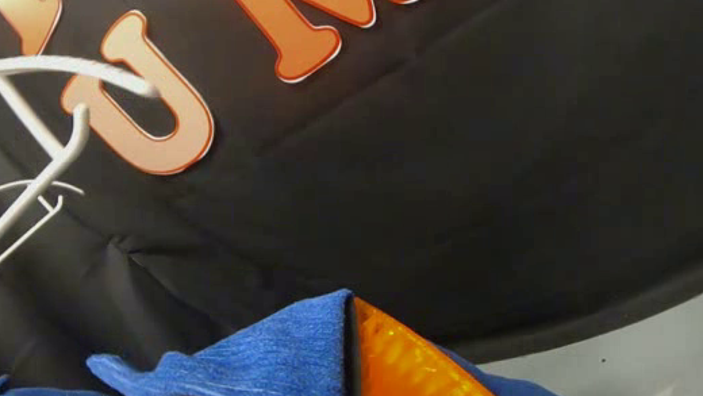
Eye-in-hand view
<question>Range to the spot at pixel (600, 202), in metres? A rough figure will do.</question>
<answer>0.81 metres.</answer>
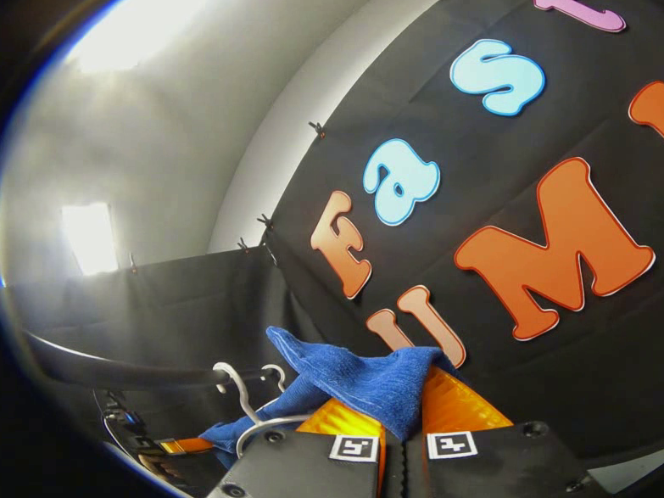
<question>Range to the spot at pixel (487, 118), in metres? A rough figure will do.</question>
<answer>0.49 metres.</answer>
